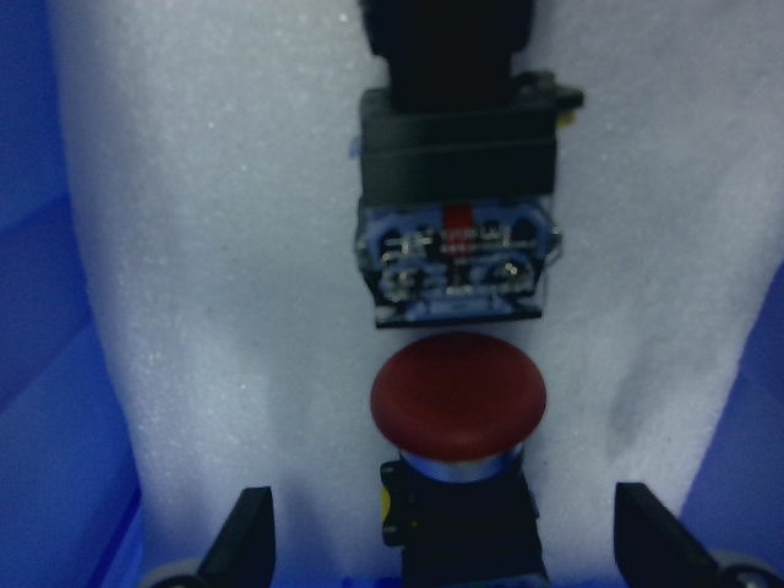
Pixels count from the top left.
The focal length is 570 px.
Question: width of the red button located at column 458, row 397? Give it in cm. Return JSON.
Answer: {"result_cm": 3.9}

